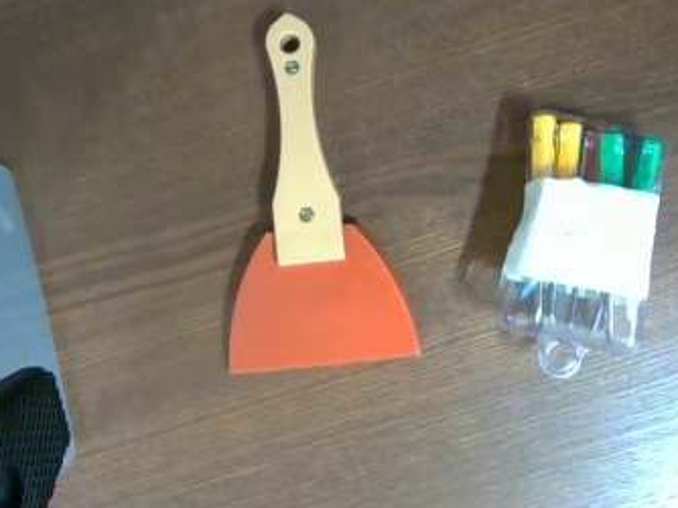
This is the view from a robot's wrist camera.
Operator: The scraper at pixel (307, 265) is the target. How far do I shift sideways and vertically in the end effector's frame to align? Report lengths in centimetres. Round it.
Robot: 3 centimetres to the left and 12 centimetres down.
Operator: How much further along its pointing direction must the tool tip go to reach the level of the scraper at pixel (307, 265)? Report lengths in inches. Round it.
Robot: ~8 inches.
